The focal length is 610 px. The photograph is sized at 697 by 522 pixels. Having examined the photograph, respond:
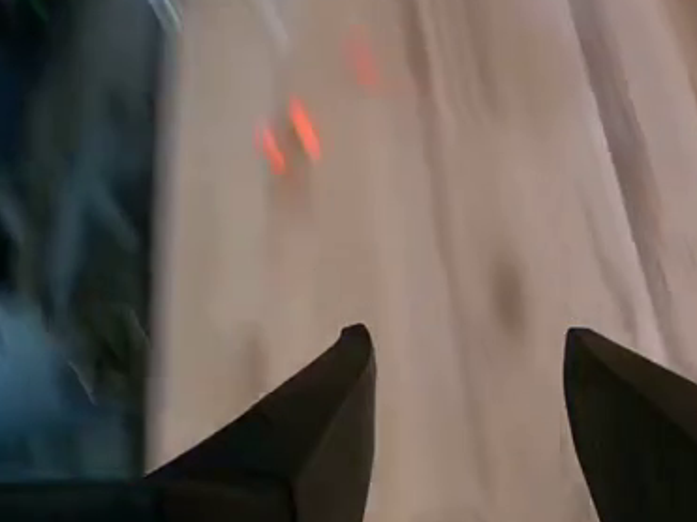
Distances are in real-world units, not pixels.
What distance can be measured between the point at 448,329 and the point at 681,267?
0.374ft

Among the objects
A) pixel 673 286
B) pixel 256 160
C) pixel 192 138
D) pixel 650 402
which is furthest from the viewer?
pixel 192 138

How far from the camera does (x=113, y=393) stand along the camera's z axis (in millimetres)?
433

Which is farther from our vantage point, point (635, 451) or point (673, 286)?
point (673, 286)

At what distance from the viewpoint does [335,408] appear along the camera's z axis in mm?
73

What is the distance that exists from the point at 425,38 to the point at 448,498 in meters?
0.26

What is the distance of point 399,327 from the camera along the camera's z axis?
323 mm

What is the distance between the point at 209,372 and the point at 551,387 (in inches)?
8.48

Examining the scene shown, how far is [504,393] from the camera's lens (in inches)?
11.09

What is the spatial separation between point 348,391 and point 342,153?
0.31 m

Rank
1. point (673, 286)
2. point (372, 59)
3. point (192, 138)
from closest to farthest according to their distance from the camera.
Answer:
1. point (673, 286)
2. point (372, 59)
3. point (192, 138)

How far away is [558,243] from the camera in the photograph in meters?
0.28

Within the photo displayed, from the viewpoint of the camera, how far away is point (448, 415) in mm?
295

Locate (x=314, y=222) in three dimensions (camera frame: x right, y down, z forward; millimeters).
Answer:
(-19, -24, 376)

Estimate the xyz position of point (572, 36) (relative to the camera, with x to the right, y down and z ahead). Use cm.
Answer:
(11.9, -12.0, 31.0)

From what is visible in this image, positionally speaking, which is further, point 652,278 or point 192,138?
point 192,138

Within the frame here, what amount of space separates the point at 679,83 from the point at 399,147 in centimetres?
15.3

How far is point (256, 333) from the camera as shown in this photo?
14.91 inches

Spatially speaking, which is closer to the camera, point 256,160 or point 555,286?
point 555,286

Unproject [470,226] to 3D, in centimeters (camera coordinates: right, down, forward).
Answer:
(6.5, -1.8, 31.5)

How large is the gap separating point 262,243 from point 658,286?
9.38 inches

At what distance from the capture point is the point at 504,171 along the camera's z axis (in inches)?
12.27

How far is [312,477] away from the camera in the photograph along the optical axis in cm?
6.4
